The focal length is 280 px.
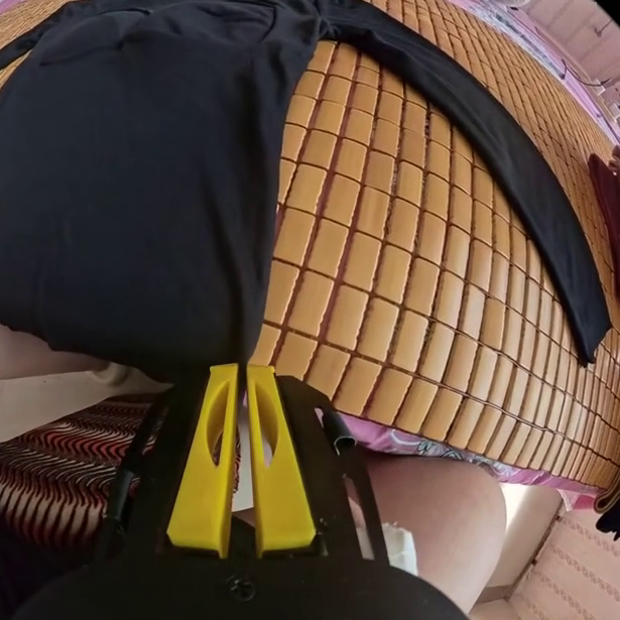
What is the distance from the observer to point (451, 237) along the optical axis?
22.2cm

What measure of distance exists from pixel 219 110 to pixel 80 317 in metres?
0.20

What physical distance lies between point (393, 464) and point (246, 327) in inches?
6.96

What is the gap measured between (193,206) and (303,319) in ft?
0.36

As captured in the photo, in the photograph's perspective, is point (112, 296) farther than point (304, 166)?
No

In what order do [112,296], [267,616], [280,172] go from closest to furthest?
1. [267,616]
2. [112,296]
3. [280,172]

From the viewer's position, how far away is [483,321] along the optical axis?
218 millimetres

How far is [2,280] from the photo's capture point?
14.9 centimetres

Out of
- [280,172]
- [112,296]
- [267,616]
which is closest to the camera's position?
[267,616]

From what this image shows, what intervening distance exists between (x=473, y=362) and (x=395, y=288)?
8.8 centimetres

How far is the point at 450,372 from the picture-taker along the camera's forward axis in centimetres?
20.5

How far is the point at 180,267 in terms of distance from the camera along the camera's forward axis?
0.17 meters

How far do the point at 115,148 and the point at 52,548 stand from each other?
35.0cm

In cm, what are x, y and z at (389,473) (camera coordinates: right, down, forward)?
(7.4, 13.3, 21.5)

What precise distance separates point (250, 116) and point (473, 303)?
8.83 inches

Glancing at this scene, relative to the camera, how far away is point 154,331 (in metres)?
0.17

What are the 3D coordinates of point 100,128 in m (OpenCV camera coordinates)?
(-0.164, -0.169, 0.177)

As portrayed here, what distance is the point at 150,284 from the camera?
0.549 ft

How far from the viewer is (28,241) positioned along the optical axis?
155 mm

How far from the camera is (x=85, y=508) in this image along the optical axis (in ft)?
0.48

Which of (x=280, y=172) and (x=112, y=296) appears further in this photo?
(x=280, y=172)

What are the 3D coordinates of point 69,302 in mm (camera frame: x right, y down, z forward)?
(-171, -13, 157)

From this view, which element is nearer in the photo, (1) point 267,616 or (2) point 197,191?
(1) point 267,616
